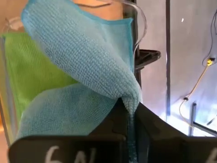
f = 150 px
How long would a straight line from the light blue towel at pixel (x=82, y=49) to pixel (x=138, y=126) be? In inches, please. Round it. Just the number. 2
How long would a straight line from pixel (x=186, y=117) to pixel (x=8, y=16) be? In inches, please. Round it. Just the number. 103
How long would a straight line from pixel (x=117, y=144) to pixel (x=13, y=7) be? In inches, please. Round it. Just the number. 9
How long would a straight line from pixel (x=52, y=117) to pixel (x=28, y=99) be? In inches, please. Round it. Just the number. 3
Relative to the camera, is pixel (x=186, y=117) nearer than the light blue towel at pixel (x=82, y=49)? no
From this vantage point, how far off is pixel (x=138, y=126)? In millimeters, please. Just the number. 81
